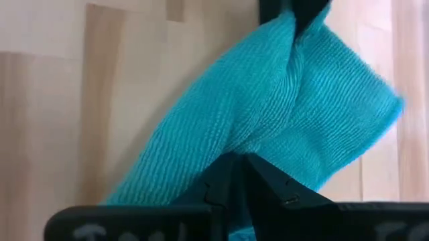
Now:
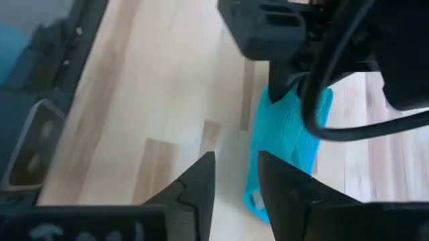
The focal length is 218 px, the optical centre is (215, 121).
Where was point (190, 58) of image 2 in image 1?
out of view
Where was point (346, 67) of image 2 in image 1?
moved
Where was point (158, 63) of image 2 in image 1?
out of view
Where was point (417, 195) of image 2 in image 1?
out of view
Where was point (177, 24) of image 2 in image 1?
out of view
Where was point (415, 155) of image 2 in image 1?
out of view
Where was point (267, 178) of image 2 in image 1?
on the gripper
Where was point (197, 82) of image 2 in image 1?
out of view
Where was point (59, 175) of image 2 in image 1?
out of view
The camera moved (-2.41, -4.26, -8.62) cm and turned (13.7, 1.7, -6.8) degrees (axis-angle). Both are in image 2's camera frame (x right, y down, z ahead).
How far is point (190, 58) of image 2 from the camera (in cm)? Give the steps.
Match in image 1: out of view, so can't triangulate
Depth ≈ 19.8 cm
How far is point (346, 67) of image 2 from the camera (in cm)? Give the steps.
Match in image 1: it moved, so can't triangulate
Depth ≈ 13.7 cm
